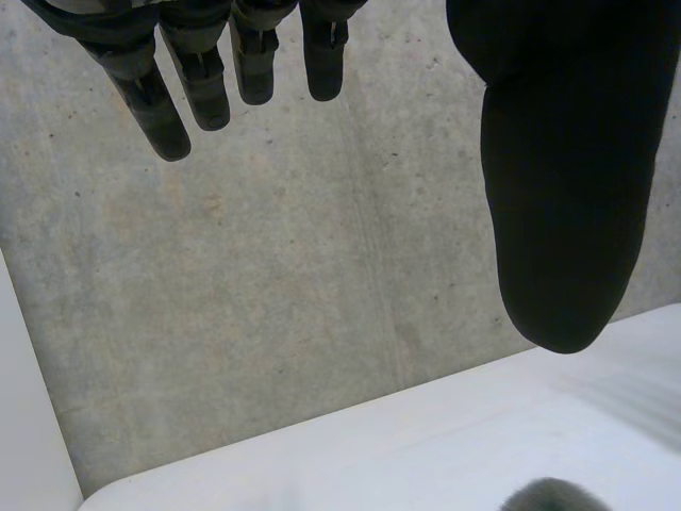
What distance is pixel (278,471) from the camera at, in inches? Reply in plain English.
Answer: Pixel (278,471) is at a depth of 24.3 in.
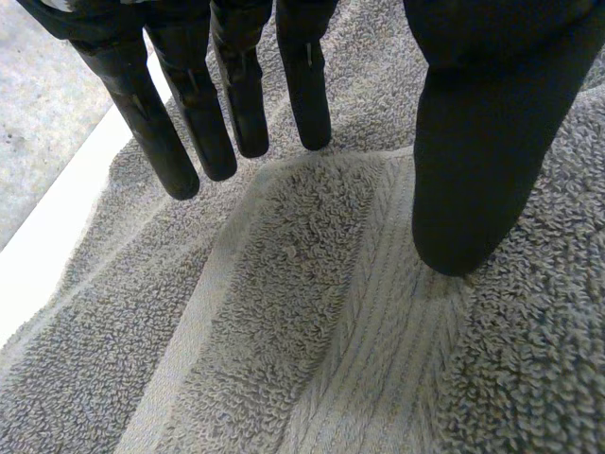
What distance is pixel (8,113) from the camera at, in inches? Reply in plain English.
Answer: Pixel (8,113) is at a depth of 20.6 in.
